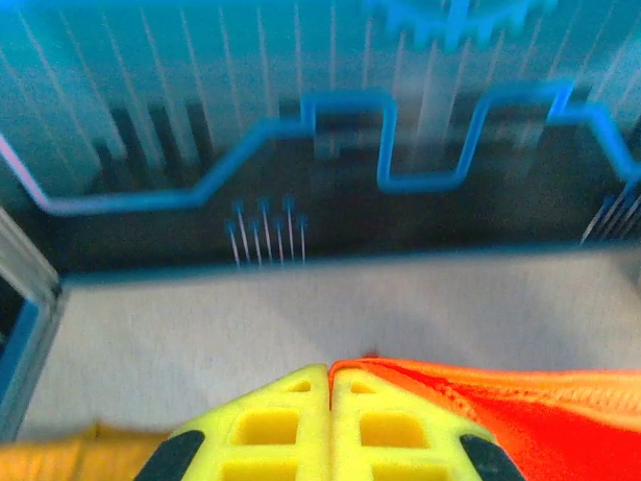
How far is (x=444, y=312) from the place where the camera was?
619 millimetres

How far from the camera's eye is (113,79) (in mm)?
442

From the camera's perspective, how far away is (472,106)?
0.502 metres

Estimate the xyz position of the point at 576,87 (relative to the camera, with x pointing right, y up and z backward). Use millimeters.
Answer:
(317, 189, -492)

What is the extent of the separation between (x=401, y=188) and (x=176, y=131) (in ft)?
1.034

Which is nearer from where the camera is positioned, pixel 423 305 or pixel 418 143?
pixel 418 143

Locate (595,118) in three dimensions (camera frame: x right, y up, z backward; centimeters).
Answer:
(36.5, 16.2, -52.8)

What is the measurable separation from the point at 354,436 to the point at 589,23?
54.2 centimetres

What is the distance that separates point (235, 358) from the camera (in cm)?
57.2

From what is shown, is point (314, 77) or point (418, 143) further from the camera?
point (418, 143)

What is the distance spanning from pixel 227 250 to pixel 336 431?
0.617 meters

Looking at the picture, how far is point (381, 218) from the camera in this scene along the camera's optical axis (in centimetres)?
63.6

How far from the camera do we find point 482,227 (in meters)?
0.672

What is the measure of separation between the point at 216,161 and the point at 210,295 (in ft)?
0.733

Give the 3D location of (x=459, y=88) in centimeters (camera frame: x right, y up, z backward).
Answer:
(16.6, 18.2, -48.1)

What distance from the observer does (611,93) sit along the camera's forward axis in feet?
1.645

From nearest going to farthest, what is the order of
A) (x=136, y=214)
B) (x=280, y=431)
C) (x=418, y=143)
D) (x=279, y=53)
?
(x=280, y=431) < (x=279, y=53) < (x=418, y=143) < (x=136, y=214)

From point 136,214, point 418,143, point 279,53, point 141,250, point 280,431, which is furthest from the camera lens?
point 141,250

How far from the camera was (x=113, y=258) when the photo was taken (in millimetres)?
652

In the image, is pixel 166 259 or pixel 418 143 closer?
pixel 418 143

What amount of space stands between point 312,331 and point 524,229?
400mm

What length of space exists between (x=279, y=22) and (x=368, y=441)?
42.9 centimetres

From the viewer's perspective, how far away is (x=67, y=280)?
0.667 m
